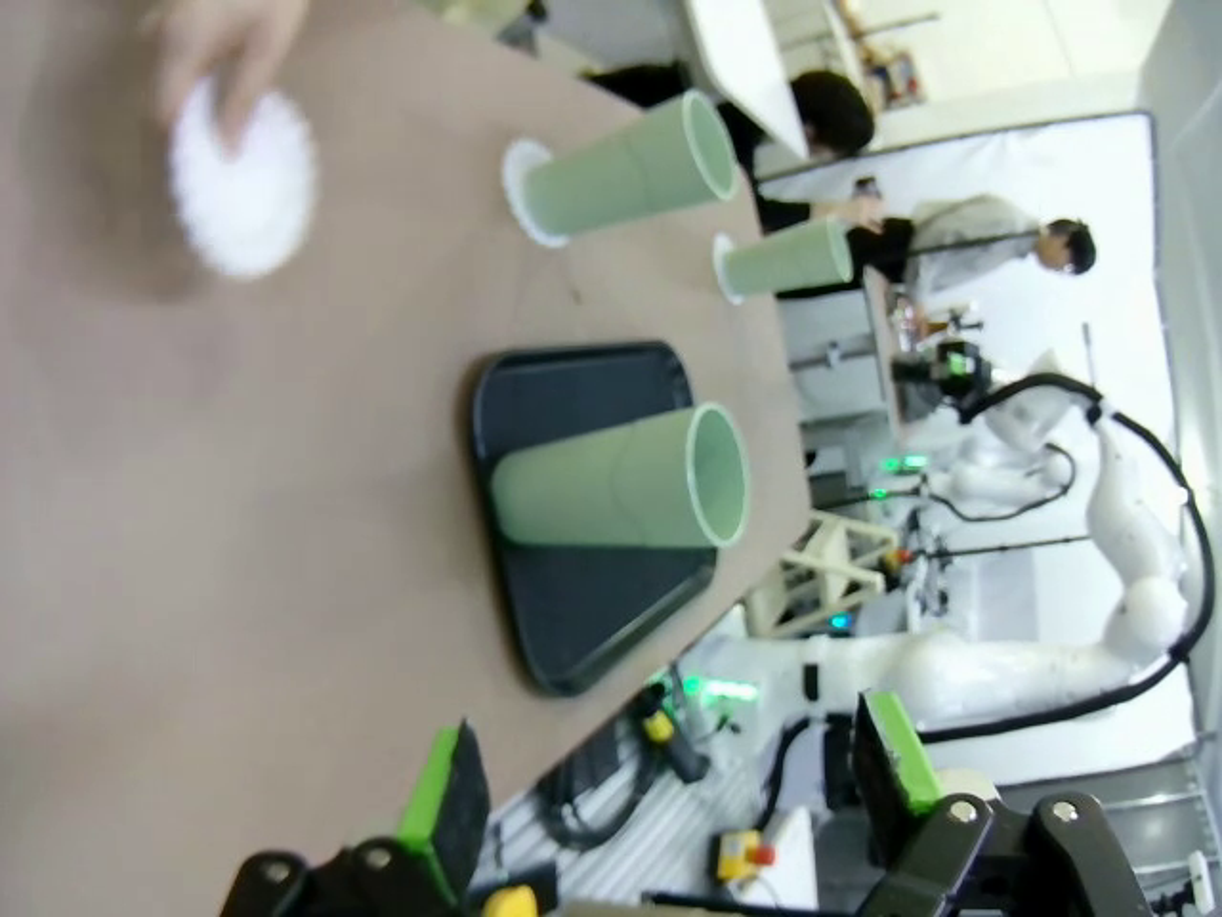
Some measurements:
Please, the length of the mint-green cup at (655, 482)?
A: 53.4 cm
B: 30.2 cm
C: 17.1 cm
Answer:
C
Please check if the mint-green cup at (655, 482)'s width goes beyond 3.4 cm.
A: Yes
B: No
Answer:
A
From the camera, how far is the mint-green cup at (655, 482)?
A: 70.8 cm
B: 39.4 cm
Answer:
B
